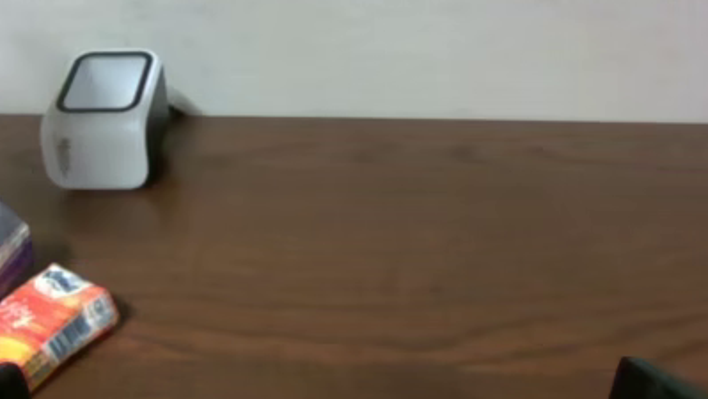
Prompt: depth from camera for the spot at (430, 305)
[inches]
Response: ~14.2 inches

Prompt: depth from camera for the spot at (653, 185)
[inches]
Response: ~19.5 inches

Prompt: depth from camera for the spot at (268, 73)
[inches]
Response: ~22.9 inches

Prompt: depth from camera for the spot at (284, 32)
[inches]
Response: ~22.0 inches

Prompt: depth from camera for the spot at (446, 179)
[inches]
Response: ~19.7 inches

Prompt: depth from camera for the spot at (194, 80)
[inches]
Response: ~23.0 inches

